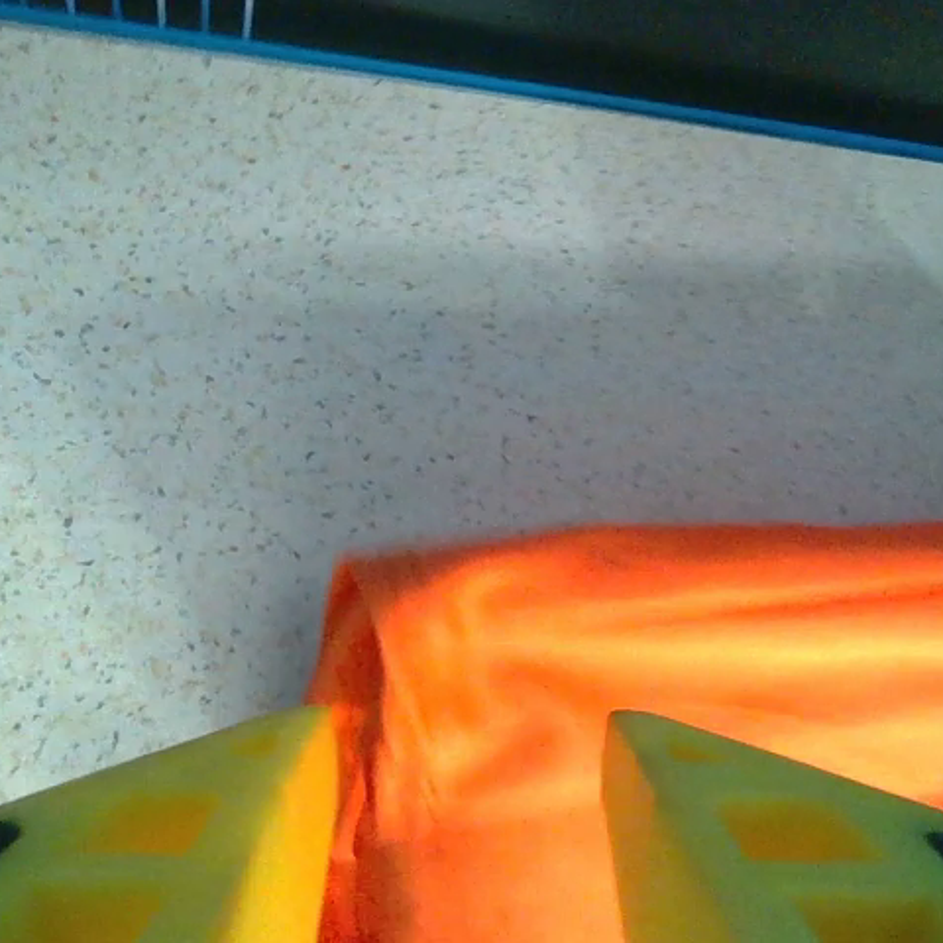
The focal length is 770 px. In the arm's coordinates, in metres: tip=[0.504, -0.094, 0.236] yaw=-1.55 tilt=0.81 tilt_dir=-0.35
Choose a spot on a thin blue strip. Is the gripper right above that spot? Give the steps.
Thin blue strip: pixel (494, 87)
Spot straight below the gripper: (270, 703)
Error right in the picture ≈ 0.088 m
Error up in the picture ≈ 0.294 m
Picture right, in the arm's axes = (cos(yaw), sin(yaw)) = (cos(-1.55), sin(-1.55)) = (0.021, -1.000)
Picture up, in the arm's axes = (-sin(yaw), cos(yaw)) = (1.000, 0.021)
Move = error right × picture right + error up × picture up = 0.088 × (0.021, -1.000) + 0.294 × (1.000, 0.021) = (0.296, -0.082) m
Goal = tip + move = (0.504, -0.094) + (0.296, -0.082) = (0.800, -0.176) m
Length of the move = √(0.296² + (-0.082)²) = 0.307 m
Lined up (within 0.02 m)? 0.307 ≥ 0.02, so no
